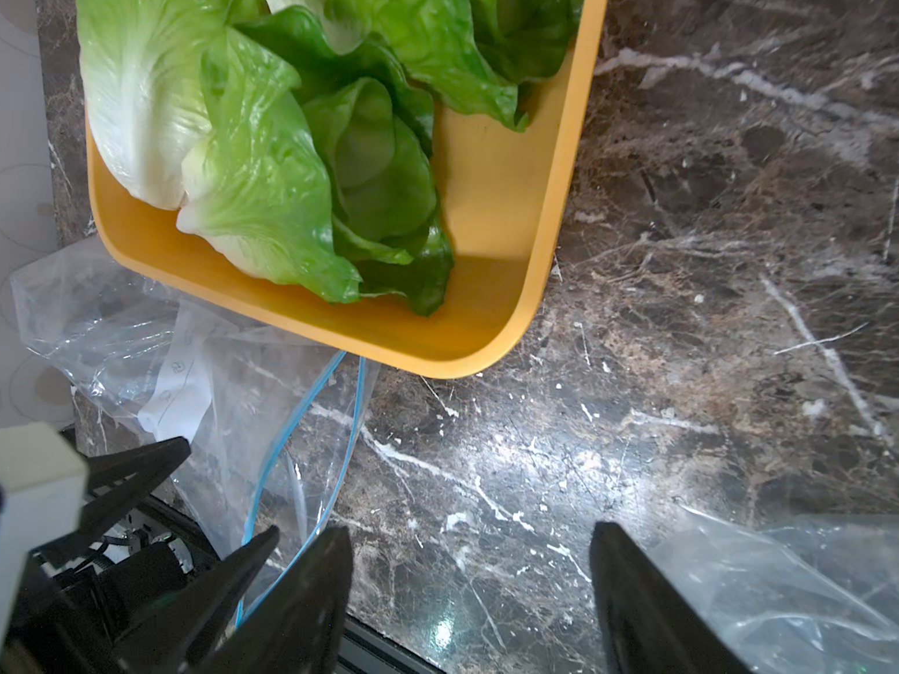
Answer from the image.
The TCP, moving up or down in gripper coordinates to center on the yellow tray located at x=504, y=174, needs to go 60 millimetres up.
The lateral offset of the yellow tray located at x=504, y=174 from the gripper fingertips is 18 millimetres right.
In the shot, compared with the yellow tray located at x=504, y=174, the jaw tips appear lower.
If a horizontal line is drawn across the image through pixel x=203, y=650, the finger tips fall above it.
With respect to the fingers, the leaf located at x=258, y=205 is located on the left.
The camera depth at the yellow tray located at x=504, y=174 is 226 millimetres.
